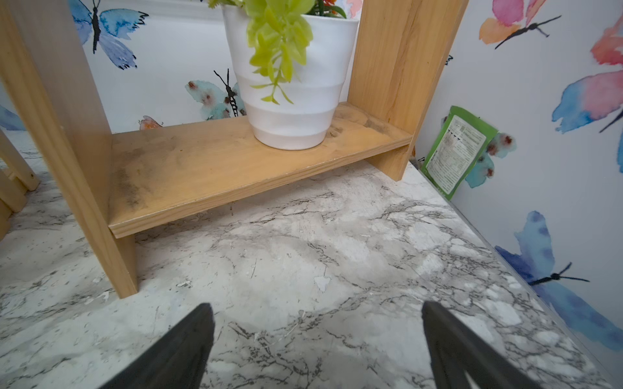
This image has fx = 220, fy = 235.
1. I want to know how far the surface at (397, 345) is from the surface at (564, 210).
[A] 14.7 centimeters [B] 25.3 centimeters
B
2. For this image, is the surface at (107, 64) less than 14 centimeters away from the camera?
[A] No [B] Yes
A
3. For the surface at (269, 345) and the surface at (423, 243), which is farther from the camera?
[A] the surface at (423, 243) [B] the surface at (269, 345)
A
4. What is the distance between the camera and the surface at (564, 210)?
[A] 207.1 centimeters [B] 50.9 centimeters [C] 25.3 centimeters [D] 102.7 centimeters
C
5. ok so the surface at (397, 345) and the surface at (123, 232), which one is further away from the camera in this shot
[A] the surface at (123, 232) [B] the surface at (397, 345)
B
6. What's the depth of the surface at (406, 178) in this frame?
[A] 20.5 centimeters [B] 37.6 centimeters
B
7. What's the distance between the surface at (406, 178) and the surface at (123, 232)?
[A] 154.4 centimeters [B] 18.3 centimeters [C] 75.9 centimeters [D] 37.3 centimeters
D
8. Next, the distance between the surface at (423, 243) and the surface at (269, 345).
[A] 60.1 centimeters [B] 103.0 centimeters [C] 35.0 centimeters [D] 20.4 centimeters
D
